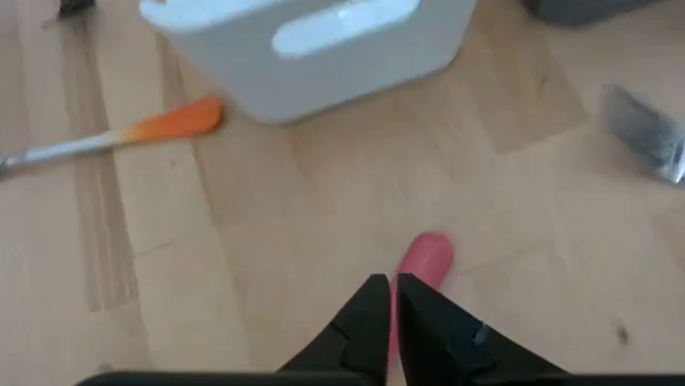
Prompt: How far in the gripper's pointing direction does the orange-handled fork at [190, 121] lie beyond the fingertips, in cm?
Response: 12.2 cm

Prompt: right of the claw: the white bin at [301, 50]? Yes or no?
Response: No

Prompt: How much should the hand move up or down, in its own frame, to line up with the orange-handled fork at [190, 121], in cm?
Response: 2.8 cm up

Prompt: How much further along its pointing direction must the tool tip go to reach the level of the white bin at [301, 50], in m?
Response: 0.078 m

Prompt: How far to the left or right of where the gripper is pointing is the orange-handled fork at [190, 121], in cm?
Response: 9.7 cm left

